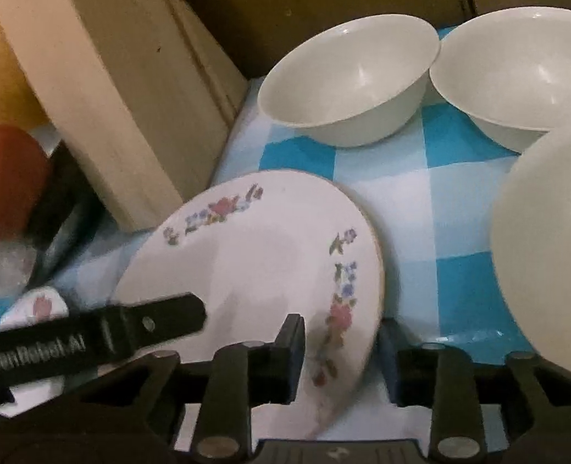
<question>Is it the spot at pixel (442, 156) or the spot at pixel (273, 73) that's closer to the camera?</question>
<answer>spot at pixel (442, 156)</answer>
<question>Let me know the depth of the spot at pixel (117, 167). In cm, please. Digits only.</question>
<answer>25.4</answer>
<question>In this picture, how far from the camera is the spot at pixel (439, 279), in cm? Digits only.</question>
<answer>16.8</answer>
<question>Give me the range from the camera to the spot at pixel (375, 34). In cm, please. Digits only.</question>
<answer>24.4</answer>
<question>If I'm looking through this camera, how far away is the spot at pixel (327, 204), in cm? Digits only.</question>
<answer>20.3</answer>
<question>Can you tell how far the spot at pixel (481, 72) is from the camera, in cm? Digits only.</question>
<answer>19.8</answer>
